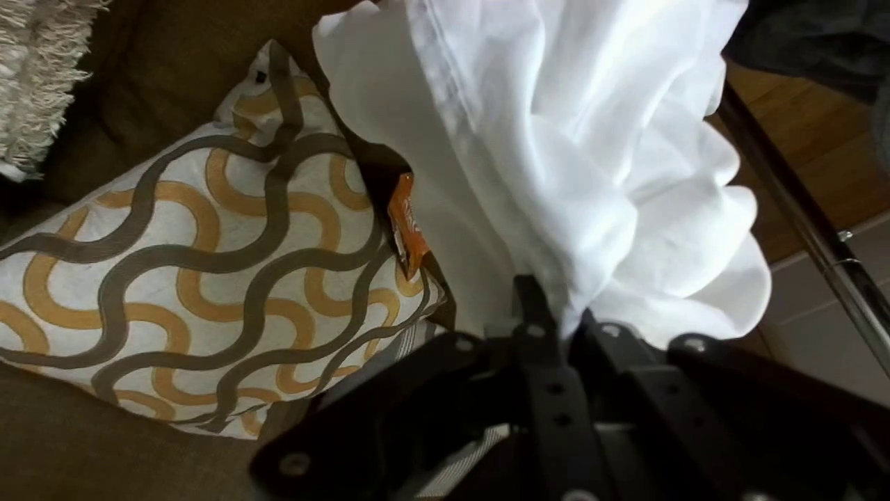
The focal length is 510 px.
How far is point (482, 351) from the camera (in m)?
0.12
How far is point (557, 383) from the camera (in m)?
0.10
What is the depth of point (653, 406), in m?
0.09
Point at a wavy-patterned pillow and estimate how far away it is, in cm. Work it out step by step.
Pixel: (205, 293)
Edges: (79, 385), (358, 171)
Size in the image = sqrt((358 - 79)^2 + (385 - 171)^2) = 352 px
Physical size: about 37.1 cm
Distance from the camera = focal length * physical size / size in the image = 510 * 37.1 / 352 = 53.8 cm
